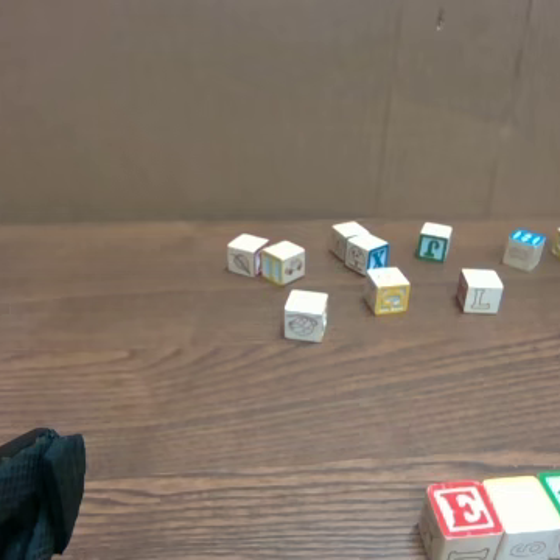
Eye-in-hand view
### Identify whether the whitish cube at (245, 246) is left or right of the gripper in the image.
left

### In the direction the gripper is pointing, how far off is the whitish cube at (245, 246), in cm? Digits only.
37.6

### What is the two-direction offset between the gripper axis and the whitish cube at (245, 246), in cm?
left by 6.3 / down by 11.0

